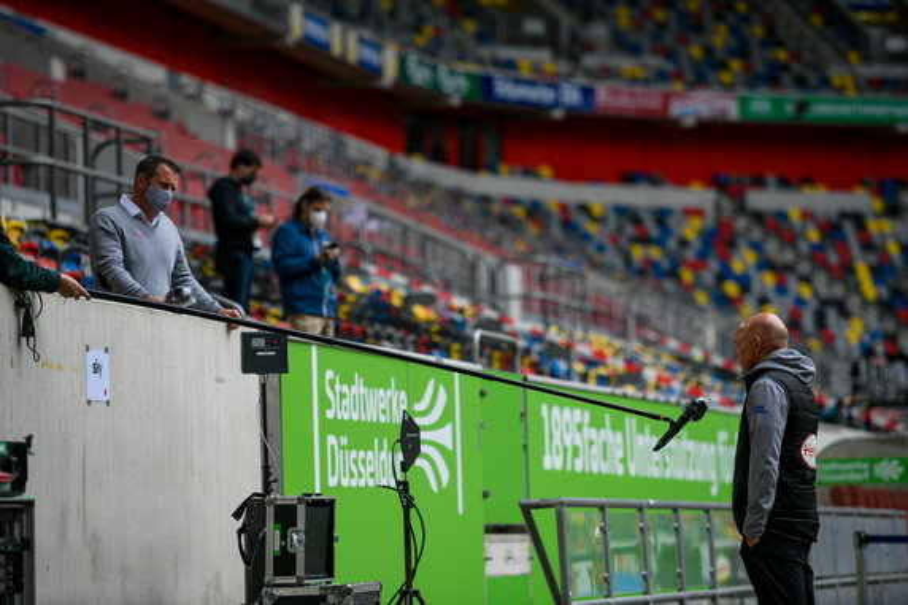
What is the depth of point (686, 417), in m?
12.74
